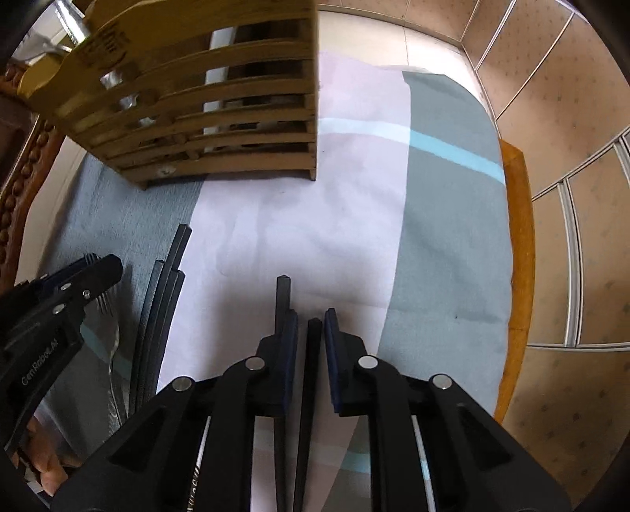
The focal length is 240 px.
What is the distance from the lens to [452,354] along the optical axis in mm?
118

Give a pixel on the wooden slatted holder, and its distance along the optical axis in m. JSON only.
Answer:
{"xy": [216, 117], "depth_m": 0.091}

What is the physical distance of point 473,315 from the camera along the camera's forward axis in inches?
4.78

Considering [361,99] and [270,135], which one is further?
[361,99]

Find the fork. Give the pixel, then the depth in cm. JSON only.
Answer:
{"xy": [113, 347], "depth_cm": 11.3}

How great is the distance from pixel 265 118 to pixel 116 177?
16.0 cm

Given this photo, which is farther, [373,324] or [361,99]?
[361,99]

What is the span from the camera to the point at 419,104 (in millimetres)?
154

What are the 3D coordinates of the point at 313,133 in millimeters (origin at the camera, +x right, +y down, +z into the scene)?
(1, -59, 104)

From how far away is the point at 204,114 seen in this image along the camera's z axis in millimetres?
88

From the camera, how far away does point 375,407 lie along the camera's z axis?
0.059 metres

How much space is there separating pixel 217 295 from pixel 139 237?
3.06 inches

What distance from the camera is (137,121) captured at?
8.6 centimetres

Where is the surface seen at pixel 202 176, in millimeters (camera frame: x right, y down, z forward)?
(-76, -56, 148)

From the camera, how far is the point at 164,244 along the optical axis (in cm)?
13.9

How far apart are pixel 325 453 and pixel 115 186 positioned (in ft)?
0.826

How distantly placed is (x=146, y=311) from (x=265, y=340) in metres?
0.094

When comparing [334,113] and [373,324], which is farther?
[334,113]

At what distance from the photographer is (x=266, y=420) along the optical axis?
11.5cm
